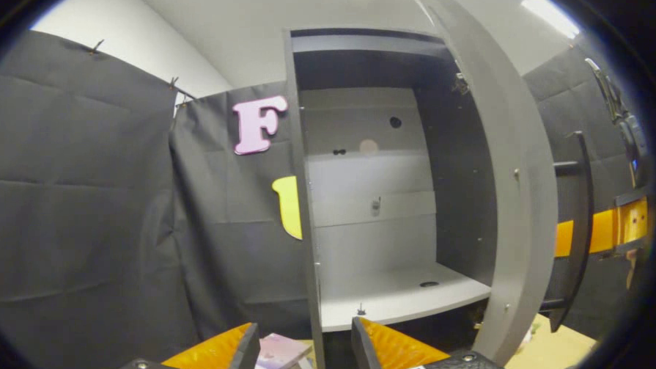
**Question:** Now find how far the cabinet @ (x=385, y=226) is from the surface at (x=299, y=293). Reply in plain English.
**Answer:** Best guess: 0.513 m.

**Question:** Tell me the distance from the viewpoint to the surface at (x=141, y=342). Reply in plain English.
**Answer:** It's about 0.472 m away.

**Question:** How much distance separates the camera from the cabinet @ (x=385, y=226)? Reply in plain English.
**Answer:** 0.622 m.

**Question:** Compute the depth of the surface at (x=299, y=316) in camera coordinates. Reply in plain English.
**Answer:** The surface at (x=299, y=316) sits about 0.828 m away.

**Question:** In three-dimensional space, how far apart are the surface at (x=141, y=342) and the surface at (x=263, y=66)? Reply in plain English.
**Answer:** Around 3.142 m.

**Question:** Could you work out the distance between the surface at (x=299, y=316) and the surface at (x=191, y=166)? Reply in plain English.
**Answer:** Looks like 0.903 m.

